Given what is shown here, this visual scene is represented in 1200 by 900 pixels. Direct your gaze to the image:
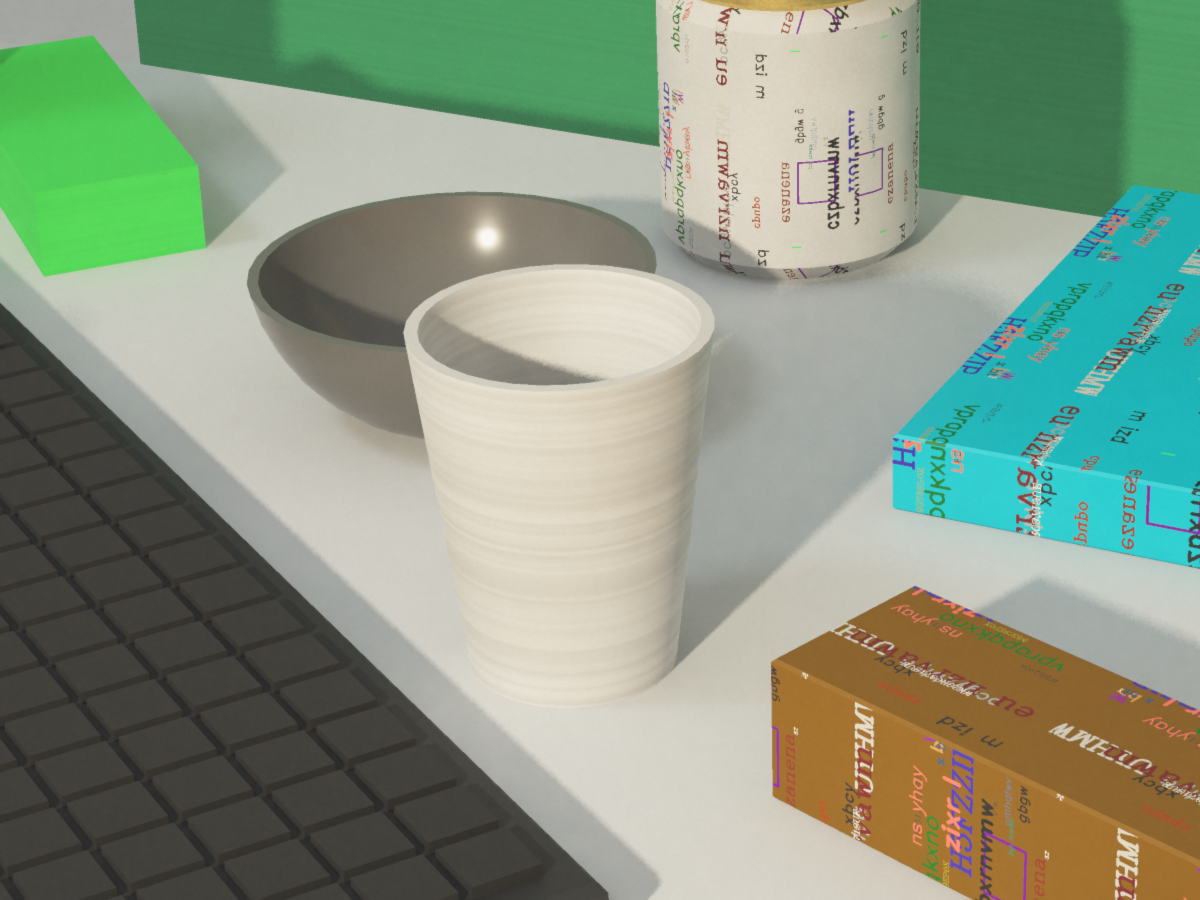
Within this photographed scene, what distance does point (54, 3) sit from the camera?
4033 mm

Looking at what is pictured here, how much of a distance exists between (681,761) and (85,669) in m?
0.135

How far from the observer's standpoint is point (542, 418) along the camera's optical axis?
683 millimetres

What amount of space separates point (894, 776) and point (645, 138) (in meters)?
0.642

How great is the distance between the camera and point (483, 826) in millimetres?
652

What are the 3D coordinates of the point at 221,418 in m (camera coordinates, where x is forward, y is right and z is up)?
(0.869, -0.103, 0.009)

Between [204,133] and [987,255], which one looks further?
[204,133]

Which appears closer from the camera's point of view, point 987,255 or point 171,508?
point 171,508

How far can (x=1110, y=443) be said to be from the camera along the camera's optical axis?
2.590ft

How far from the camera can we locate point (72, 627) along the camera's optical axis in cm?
73.2

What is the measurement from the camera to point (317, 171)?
1034 mm

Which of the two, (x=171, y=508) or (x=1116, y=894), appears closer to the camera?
(x=1116, y=894)

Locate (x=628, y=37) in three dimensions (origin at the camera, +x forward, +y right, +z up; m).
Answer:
(1.252, 0.011, 0.162)

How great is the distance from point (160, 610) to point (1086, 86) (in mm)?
539

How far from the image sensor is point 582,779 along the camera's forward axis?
69.8 cm

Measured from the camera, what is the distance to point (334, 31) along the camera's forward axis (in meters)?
1.320

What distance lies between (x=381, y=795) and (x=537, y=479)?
0.078 meters

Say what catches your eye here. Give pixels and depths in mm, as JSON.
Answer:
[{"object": "block", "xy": [90, 162], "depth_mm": 972}]
